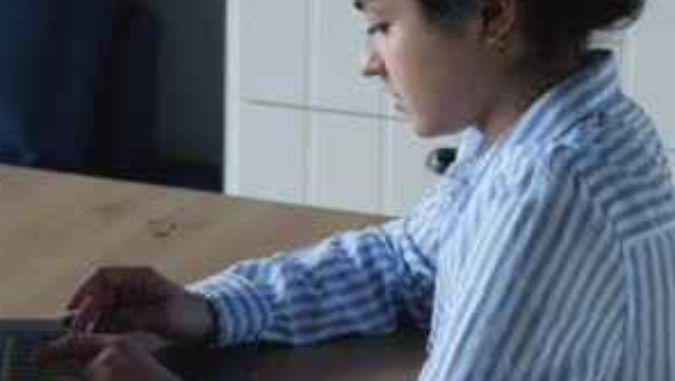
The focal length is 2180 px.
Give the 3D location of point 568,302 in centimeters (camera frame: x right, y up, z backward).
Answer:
(16, -8, -149)

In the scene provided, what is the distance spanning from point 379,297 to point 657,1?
103 cm

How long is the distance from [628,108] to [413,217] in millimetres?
335

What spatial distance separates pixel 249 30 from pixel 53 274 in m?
1.10

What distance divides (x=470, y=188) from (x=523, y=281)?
0.24m

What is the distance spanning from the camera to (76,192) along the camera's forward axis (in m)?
2.19

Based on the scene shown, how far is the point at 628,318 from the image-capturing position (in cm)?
154

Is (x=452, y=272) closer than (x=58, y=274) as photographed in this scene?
Yes

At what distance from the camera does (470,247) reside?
1539mm

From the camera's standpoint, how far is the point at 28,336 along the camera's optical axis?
5.85ft

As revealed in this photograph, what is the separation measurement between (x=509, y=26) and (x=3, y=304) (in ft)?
1.78

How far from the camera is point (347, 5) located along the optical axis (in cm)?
294

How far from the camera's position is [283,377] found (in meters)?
1.76

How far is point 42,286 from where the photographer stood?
193 centimetres

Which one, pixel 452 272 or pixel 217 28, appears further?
pixel 217 28

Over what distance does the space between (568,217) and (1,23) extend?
1.92 meters

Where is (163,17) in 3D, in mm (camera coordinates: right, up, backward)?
(-288, 286, -3583)

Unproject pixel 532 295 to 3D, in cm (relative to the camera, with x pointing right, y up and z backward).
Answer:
(13, -7, -148)

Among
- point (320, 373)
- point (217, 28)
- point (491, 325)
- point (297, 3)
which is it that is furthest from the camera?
point (217, 28)

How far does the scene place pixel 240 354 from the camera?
5.92 ft

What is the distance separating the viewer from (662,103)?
2.81m

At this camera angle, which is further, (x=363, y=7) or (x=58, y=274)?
(x=58, y=274)

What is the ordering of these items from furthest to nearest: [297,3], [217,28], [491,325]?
[217,28], [297,3], [491,325]
